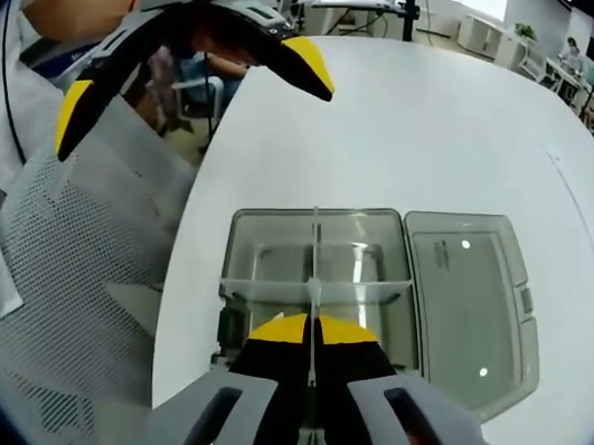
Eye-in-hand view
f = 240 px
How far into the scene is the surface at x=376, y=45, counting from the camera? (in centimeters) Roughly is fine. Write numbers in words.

forty-six centimetres

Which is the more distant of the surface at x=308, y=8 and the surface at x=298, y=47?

the surface at x=308, y=8

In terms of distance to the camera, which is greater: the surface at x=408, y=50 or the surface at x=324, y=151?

the surface at x=408, y=50

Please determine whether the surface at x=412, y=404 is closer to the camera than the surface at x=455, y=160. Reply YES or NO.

YES

